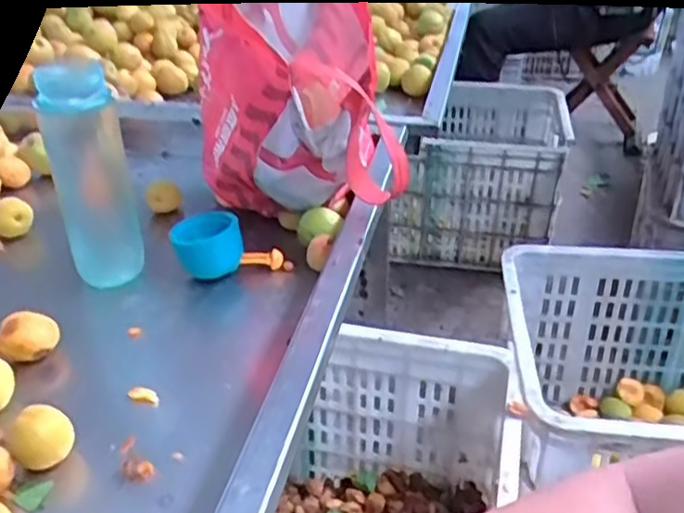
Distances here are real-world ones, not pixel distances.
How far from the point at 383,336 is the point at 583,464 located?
24.0 centimetres

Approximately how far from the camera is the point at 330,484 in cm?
90.4

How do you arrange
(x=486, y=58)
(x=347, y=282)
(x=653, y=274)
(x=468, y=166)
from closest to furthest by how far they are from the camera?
(x=347, y=282)
(x=653, y=274)
(x=468, y=166)
(x=486, y=58)

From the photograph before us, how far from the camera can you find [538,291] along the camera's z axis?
92.6 cm

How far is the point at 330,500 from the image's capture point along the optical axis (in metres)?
0.834

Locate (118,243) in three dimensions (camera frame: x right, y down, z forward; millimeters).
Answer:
(-204, -12, 639)

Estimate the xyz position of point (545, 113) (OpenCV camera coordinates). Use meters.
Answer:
(0.376, -0.265, 1.295)

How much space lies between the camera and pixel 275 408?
0.444 meters

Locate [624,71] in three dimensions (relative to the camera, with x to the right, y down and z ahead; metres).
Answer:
(0.580, -0.380, 1.438)

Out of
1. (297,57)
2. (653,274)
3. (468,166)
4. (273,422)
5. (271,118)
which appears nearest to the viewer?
(273,422)

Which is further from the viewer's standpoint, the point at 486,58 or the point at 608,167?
the point at 486,58

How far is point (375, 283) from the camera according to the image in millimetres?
1130

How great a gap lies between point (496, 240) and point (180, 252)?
74.4cm

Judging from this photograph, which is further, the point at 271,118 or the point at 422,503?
the point at 422,503

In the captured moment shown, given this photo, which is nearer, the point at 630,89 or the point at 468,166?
the point at 468,166

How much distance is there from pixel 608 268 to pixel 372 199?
40.1cm

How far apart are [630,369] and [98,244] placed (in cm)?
72.6

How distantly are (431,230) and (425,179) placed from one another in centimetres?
12.4

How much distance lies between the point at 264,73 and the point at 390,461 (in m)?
0.496

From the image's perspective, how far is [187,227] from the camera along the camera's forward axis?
25.48 inches

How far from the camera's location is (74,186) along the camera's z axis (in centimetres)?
58.3

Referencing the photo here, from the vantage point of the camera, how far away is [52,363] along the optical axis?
1.873ft

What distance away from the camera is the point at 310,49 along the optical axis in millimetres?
744
